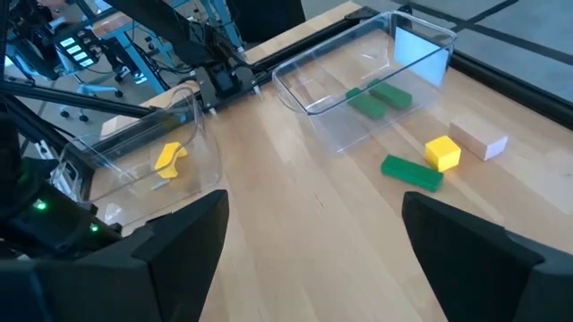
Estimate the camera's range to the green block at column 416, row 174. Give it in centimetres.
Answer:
roughly 36.4cm
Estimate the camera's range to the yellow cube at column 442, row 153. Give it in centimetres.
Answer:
roughly 35.7cm
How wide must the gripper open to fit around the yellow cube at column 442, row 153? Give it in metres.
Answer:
roughly 0.042m
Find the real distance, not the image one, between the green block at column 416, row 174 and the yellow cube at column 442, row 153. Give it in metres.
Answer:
roughly 0.041m
